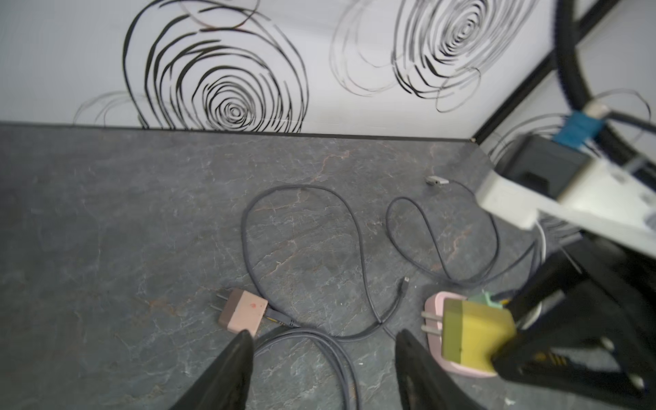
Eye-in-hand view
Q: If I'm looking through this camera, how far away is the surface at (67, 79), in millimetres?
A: 349 mm
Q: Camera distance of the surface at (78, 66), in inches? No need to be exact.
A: 14 in
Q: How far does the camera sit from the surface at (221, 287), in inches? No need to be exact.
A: 12 in
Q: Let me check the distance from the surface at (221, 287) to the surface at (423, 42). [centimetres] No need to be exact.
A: 57 cm
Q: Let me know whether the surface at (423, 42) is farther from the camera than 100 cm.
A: no
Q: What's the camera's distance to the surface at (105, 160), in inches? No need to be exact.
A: 14 in
